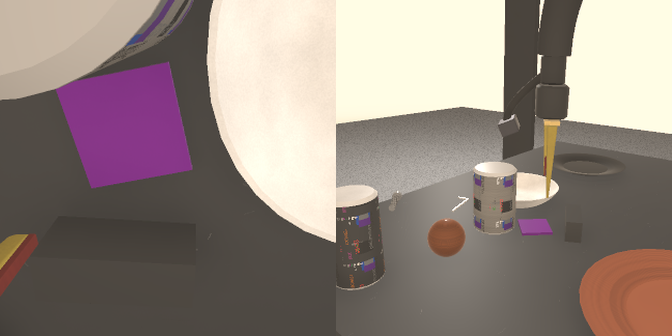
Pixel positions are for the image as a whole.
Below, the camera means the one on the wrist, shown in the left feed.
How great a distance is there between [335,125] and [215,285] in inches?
4.53

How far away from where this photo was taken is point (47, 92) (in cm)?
16.6

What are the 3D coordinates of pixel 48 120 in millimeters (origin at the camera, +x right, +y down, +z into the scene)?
(-57, -23, 172)

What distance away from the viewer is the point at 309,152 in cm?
15.6

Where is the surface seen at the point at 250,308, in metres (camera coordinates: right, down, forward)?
(0.052, 0.089, 0.208)

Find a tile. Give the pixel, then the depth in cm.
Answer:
[126,124], 16.4 cm

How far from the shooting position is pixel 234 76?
133 mm

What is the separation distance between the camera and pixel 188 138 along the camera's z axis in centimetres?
16.9

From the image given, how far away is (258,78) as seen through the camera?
5.58 inches

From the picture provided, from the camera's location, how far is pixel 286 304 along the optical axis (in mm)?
205

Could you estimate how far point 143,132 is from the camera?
0.540 ft

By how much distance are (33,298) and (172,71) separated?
0.529ft

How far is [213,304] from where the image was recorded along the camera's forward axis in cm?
20.9
